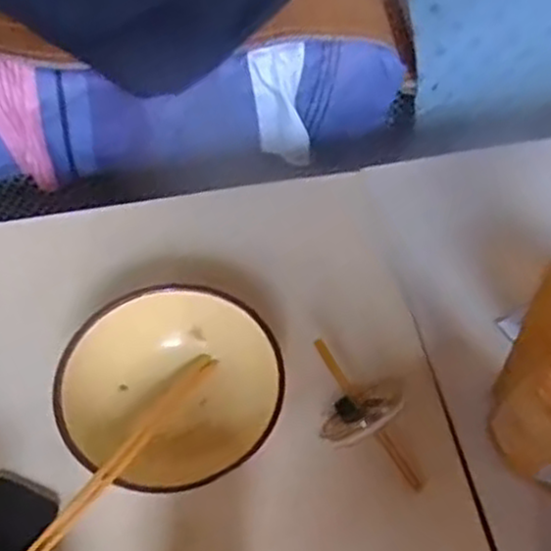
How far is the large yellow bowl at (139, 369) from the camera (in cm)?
64.0
